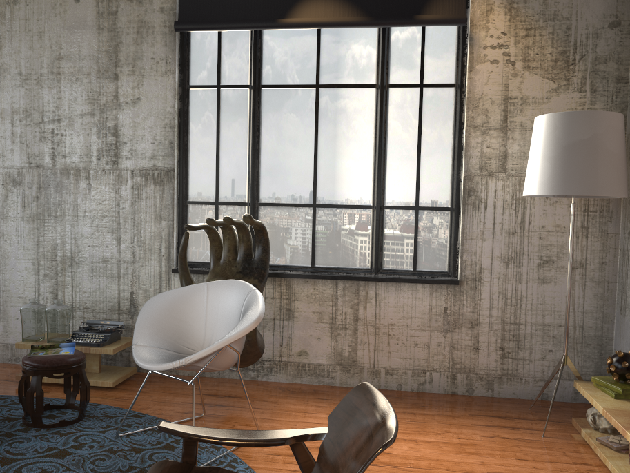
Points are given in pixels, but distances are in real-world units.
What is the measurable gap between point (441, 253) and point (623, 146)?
1648 millimetres

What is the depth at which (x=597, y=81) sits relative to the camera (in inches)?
195

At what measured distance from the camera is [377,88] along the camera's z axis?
5.27m

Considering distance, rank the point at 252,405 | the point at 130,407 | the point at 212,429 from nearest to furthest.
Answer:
the point at 212,429 → the point at 130,407 → the point at 252,405

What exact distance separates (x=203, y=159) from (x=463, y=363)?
2896 mm

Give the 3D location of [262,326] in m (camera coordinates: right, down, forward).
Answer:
(-0.47, 0.80, 5.40)

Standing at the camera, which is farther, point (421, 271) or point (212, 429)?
point (421, 271)

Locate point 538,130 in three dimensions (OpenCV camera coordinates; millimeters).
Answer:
(1578, -744, 4368)

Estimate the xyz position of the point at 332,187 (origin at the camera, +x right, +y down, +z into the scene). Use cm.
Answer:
(15, -43, 538)

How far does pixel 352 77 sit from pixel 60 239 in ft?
9.97

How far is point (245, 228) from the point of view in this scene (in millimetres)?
4878

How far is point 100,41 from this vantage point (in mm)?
5501

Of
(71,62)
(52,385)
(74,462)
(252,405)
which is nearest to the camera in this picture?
(74,462)

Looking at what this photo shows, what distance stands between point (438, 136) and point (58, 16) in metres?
3.57

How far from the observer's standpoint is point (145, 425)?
13.8 ft

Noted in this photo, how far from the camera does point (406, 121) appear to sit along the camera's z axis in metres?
5.26

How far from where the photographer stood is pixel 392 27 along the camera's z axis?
17.2ft

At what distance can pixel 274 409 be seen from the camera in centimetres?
466

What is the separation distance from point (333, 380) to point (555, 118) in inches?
109

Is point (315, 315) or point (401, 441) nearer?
point (401, 441)

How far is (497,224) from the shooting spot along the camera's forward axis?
5.09 m

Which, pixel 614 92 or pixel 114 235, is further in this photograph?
pixel 114 235

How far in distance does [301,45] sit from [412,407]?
10.5ft
